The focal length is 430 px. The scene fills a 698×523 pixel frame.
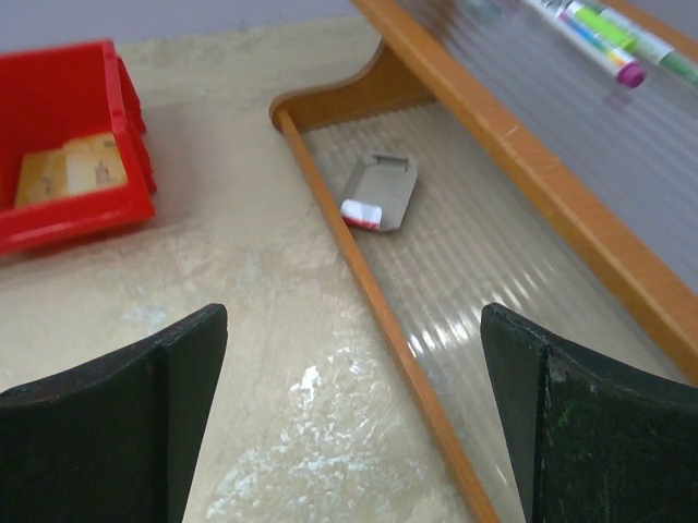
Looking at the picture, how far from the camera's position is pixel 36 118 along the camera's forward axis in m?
0.383

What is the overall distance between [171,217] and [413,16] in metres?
0.239

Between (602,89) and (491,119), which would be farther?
(602,89)

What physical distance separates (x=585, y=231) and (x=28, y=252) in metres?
0.379

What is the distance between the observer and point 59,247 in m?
0.332

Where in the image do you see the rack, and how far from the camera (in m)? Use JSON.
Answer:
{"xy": [384, 315], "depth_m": 0.271}

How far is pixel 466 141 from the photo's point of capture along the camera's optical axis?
1.357 feet

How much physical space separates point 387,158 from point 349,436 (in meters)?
0.233

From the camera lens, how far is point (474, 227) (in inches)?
13.70

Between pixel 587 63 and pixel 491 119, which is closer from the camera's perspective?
pixel 491 119

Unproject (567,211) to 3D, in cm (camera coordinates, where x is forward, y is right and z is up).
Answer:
(14.9, 7.4, 1.9)

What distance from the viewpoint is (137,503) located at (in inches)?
3.52

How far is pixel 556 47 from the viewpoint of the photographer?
23.3 cm

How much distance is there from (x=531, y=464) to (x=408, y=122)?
0.378m

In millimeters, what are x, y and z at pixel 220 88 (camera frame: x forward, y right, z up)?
(472, -150, 198)

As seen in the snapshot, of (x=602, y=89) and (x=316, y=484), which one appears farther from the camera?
(x=316, y=484)

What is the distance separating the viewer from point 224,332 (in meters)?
0.147

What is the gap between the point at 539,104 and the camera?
210 mm
